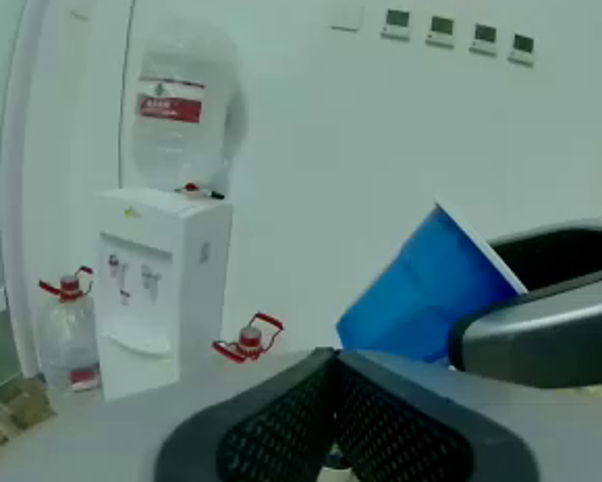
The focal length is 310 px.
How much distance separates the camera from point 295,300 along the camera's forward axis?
3.330ft

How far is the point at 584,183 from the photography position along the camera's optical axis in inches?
29.80

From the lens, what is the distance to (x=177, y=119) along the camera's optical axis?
706 millimetres

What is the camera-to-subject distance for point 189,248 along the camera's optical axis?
77.3cm

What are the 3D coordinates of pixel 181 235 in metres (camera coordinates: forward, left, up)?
(0.724, 0.282, 0.009)

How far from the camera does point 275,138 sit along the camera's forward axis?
2.977 feet

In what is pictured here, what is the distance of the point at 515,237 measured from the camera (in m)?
0.15

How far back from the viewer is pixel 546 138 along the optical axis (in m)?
0.75

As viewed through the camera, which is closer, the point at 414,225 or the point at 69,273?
the point at 414,225

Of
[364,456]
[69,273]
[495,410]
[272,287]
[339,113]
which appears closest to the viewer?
[495,410]

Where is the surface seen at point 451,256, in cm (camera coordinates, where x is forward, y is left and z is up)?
(11.2, -5.7, -0.7)

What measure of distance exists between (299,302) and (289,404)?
37.11 inches

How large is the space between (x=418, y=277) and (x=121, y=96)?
1.19 meters

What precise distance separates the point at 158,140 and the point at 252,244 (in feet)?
1.40

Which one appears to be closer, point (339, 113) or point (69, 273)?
point (339, 113)

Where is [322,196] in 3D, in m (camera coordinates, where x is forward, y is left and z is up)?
(0.921, -0.064, 0.132)

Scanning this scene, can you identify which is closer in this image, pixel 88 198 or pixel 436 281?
pixel 436 281

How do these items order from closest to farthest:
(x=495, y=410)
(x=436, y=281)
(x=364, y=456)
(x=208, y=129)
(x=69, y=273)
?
(x=495, y=410), (x=364, y=456), (x=436, y=281), (x=208, y=129), (x=69, y=273)

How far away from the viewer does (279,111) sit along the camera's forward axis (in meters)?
0.89

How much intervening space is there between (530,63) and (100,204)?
4.231 ft

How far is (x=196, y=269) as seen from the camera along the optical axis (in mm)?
826

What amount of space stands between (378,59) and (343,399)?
3.043 ft

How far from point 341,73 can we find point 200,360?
3.225ft
